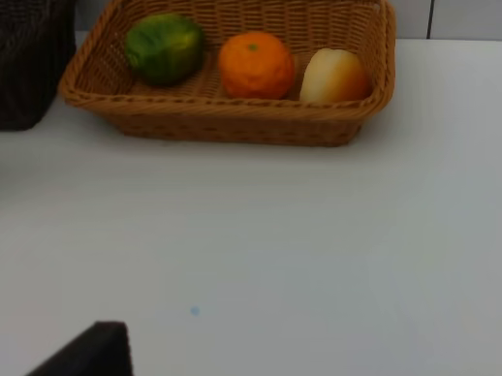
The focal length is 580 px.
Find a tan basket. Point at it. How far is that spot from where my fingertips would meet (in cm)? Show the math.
Where the fingertips would meet: pixel (331, 348), depth ≈ 12.0 cm
Tan basket: pixel (234, 121), depth ≈ 51.7 cm
Forward = object depth − fingertip depth = 51.7 − 12.0 = 39.7 cm
Right of the fingertips ≈ -7.0 cm
Down from the fingertips ≈ -9.9 cm
Distance = √(forward² + right² + down²) = √(39.7² + (-7.0)² + (-9.9)²) = 41.5 cm
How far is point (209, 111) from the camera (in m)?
0.491
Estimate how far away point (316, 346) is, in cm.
41.1
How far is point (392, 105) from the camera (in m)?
0.591
